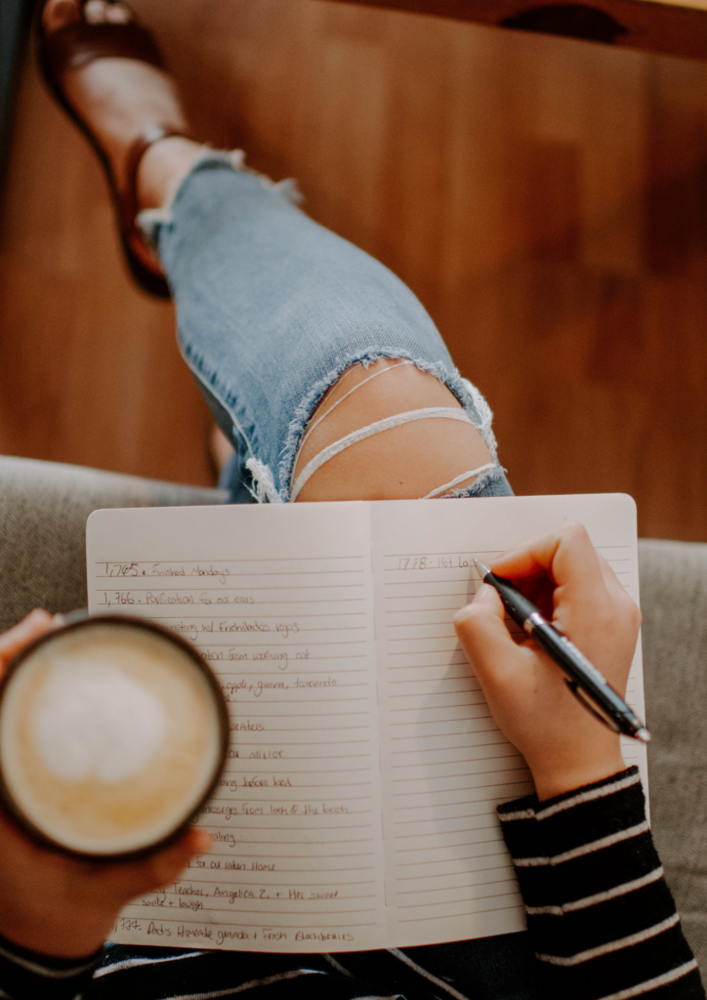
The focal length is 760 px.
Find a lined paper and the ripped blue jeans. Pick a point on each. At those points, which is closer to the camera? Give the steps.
Lined paper: pixel (343, 711), depth ≈ 36.6 cm
Ripped blue jeans: pixel (284, 319), depth ≈ 41.7 cm
Comparison: 36.6 < 41.7
Answer: lined paper
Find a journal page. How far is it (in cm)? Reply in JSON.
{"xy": [456, 710], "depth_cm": 37.1}
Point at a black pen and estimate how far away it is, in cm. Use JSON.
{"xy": [568, 659], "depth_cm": 33.1}
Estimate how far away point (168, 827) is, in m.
0.24
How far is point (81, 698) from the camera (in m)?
0.25
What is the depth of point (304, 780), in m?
0.36
